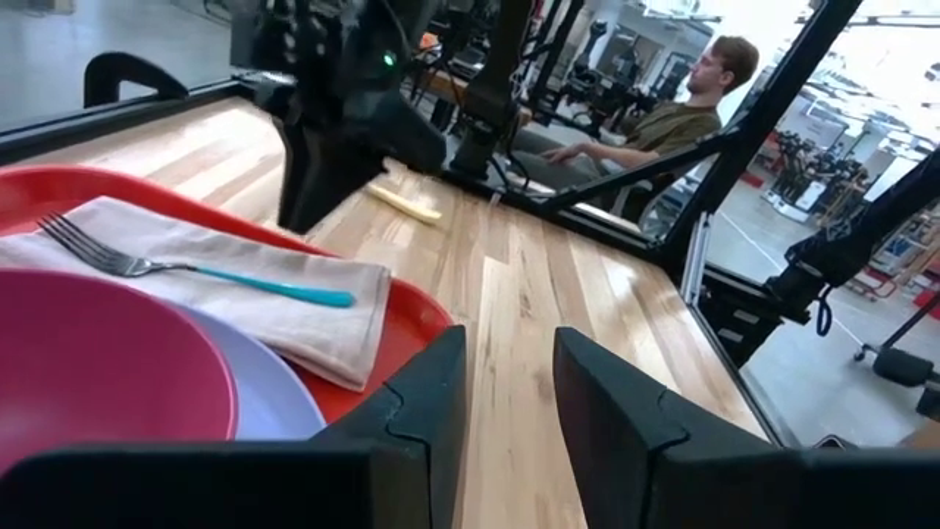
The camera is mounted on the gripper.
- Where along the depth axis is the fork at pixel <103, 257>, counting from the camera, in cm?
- It's roughly 31.9cm from the lens.
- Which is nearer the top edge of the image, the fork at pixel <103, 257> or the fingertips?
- The fork at pixel <103, 257> is closer to the top edge than the fingertips.
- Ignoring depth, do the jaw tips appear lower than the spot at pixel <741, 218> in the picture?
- Yes.
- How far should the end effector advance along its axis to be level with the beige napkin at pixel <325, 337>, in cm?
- 20.0cm along the approach axis.
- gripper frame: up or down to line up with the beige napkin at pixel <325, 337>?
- Move the gripper down.
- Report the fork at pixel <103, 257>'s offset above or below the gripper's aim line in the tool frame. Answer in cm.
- Move 4.7cm down.
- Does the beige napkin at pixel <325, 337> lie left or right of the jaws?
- Going by the photo, left.
